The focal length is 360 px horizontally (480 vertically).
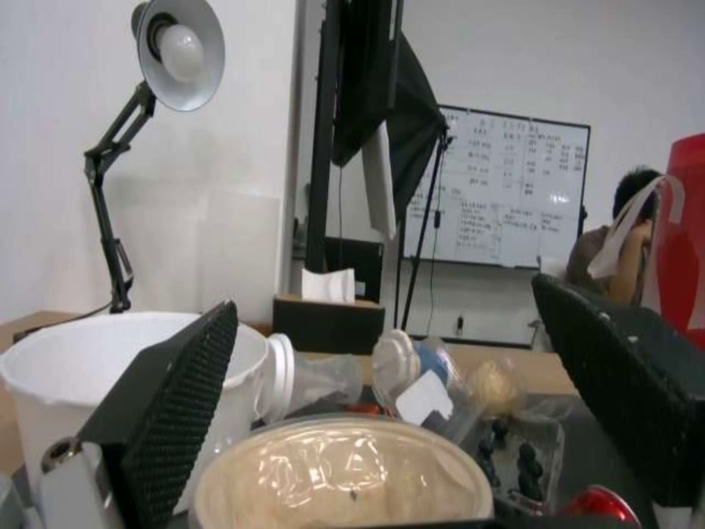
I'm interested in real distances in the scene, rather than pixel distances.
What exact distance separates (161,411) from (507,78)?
3.05 m

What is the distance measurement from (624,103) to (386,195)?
2.63m

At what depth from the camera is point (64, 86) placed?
27.33 inches

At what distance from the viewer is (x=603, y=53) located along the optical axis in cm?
269.4

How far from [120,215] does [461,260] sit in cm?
235.7

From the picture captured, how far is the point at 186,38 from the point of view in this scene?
0.47m

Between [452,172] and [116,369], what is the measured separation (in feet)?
8.29

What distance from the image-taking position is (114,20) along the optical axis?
698 millimetres

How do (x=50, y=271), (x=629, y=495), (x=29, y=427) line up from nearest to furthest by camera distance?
1. (x=29, y=427)
2. (x=629, y=495)
3. (x=50, y=271)

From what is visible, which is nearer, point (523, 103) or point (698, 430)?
point (698, 430)

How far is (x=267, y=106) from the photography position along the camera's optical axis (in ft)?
2.49

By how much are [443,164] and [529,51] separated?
0.93m

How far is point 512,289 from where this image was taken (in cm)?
306.4

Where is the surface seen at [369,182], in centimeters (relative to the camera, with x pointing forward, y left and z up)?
(142.1, -7.2, 27.0)

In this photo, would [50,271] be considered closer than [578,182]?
Yes

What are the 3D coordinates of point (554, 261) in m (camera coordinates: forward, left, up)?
(1.989, -1.136, 0.050)

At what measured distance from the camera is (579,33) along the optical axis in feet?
8.75

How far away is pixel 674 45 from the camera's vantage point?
8.970 feet

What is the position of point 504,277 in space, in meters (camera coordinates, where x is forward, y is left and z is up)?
(3.041, -1.309, -0.025)

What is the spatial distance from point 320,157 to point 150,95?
447mm

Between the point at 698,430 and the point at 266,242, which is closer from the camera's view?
the point at 698,430

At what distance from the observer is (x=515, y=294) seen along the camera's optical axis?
3072mm

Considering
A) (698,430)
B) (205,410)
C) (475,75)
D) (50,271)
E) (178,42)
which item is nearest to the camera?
(698,430)
